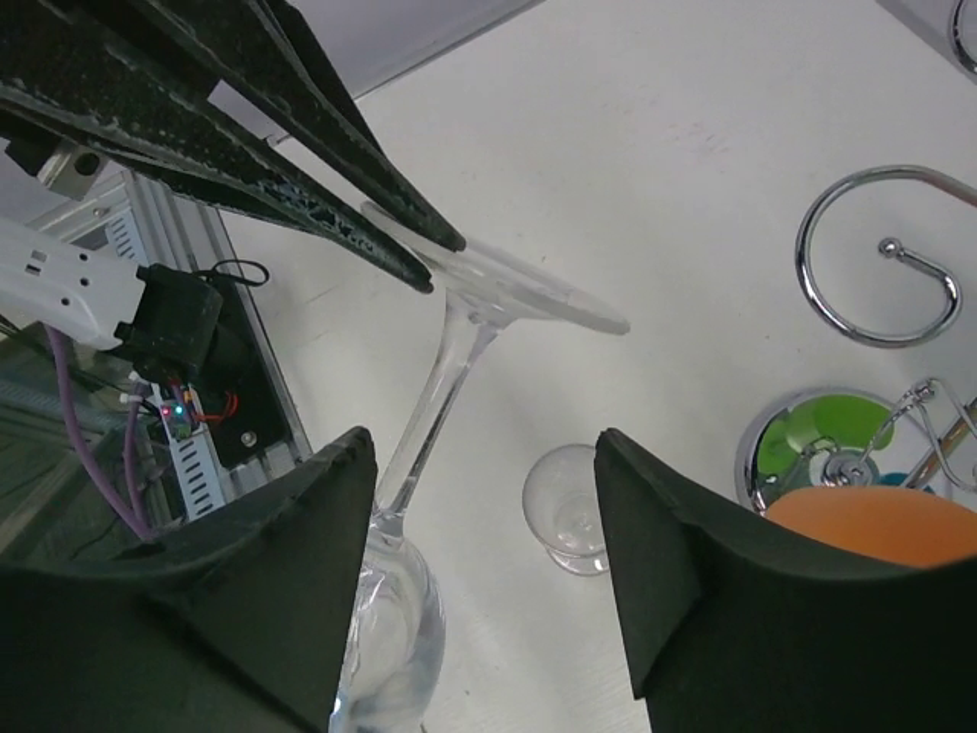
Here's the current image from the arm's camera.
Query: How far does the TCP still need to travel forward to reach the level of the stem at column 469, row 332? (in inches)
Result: About 0.6 in along the axis.
